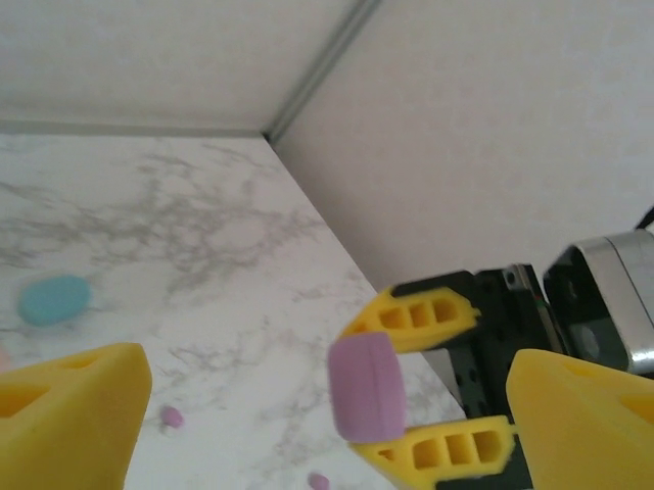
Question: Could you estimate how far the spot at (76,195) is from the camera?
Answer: Approx. 48.5 centimetres.

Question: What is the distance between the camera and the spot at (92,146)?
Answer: Approx. 54.6 centimetres.

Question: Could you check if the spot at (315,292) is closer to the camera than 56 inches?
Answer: Yes.

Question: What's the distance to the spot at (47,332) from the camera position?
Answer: Approx. 37.9 centimetres.

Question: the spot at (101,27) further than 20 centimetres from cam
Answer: Yes.

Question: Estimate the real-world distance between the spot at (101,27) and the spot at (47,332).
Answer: Approx. 36.3 centimetres.

